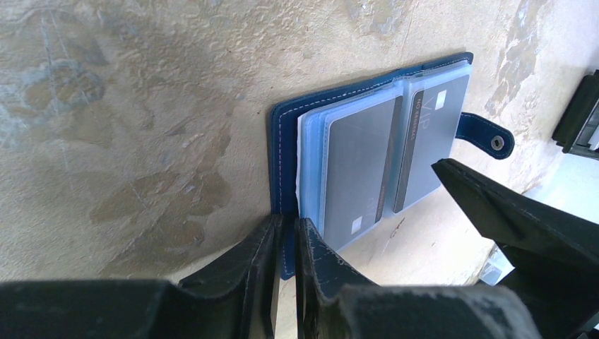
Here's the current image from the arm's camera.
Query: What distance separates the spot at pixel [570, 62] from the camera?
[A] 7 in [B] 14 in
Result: [B]
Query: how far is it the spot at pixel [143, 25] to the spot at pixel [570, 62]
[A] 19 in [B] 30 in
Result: [A]
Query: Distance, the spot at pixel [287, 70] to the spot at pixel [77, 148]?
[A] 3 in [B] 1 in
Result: [A]
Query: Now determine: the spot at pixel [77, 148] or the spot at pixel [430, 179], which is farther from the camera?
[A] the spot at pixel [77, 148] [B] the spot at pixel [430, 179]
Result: [B]
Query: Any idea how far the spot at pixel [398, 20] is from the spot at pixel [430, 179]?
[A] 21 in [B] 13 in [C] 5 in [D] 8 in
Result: [C]
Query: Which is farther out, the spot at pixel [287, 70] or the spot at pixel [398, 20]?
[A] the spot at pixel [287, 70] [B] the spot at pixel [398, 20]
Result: [B]
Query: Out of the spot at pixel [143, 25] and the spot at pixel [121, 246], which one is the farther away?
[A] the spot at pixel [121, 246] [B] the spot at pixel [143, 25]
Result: [A]
